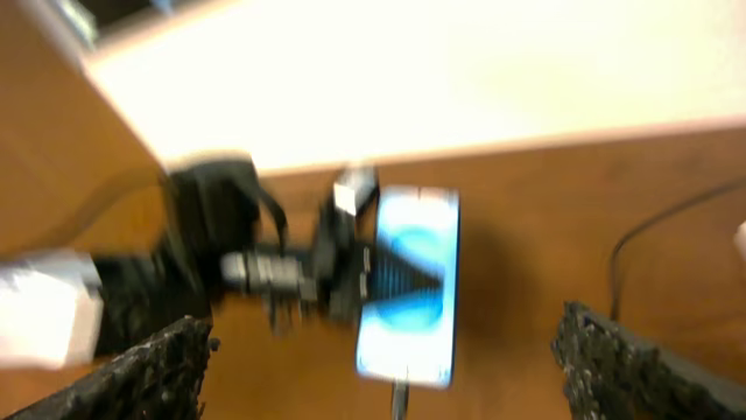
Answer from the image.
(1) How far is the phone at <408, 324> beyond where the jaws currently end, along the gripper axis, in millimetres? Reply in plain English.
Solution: Along the tool axis, the phone at <408, 324> sits beyond the tool tip by 158 millimetres.
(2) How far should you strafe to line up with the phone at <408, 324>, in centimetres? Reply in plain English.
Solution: Lining my fingers up with the phone at <408, 324> takes a sideways move of 2.9 centimetres right.
